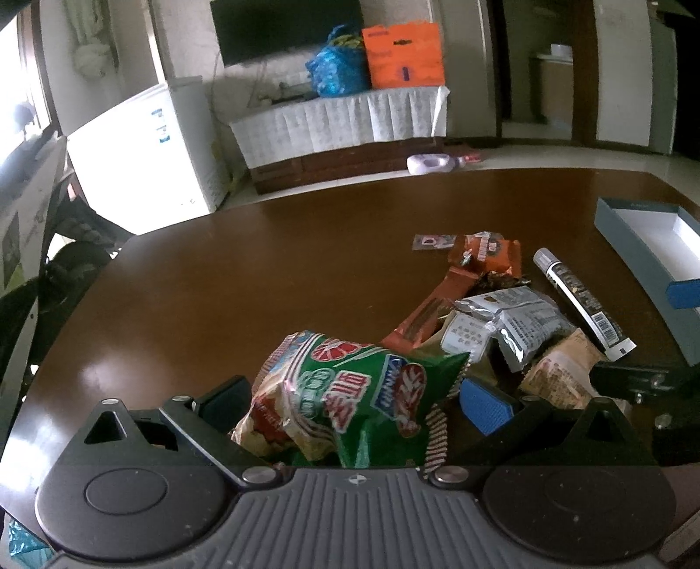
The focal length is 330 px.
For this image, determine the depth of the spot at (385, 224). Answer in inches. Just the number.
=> 16
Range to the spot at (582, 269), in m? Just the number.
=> 0.28
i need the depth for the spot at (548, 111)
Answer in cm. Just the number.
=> 266
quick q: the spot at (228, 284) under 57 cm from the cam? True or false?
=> True
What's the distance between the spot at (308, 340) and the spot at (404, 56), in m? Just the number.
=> 1.80
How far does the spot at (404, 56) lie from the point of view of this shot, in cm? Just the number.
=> 139
